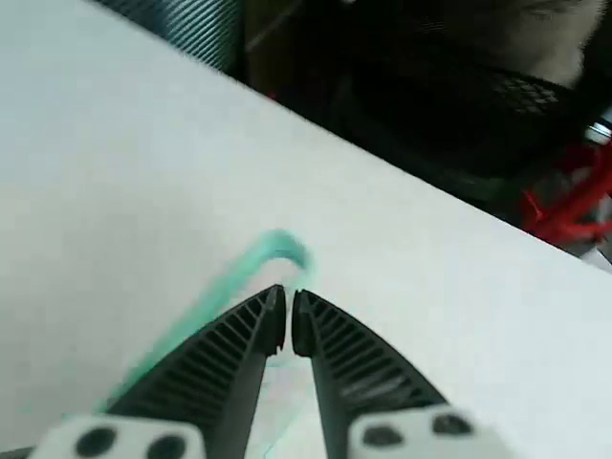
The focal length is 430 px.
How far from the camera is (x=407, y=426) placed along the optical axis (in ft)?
0.25

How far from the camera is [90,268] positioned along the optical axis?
1.212 feet

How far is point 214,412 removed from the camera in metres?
0.08

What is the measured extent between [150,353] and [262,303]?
0.26 meters

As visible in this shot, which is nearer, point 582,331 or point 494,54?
point 582,331

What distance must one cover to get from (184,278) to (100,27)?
1.025ft

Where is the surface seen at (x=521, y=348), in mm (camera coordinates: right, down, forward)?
(191, 110, 403)

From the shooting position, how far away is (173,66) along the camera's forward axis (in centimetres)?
47.4

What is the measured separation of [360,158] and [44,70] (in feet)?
1.11

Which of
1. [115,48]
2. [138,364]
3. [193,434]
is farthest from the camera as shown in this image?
[115,48]

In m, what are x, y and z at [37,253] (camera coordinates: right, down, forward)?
(-0.236, 0.020, 0.367)

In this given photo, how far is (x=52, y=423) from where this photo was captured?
31.6 cm

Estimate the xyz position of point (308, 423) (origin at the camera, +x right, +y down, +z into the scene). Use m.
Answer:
(-0.006, 0.153, 0.344)

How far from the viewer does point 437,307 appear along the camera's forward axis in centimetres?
40.5

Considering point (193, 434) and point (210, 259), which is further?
point (210, 259)

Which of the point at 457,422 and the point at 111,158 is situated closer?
the point at 457,422

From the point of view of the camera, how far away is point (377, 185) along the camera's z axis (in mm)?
450

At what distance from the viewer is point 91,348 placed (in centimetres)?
34.3

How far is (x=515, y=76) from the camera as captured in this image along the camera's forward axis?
2.023 feet

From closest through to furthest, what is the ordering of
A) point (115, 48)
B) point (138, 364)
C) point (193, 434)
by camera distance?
point (193, 434) → point (138, 364) → point (115, 48)

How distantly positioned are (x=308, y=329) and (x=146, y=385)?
47 millimetres

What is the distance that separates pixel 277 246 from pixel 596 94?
0.51 m

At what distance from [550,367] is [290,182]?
0.989 ft
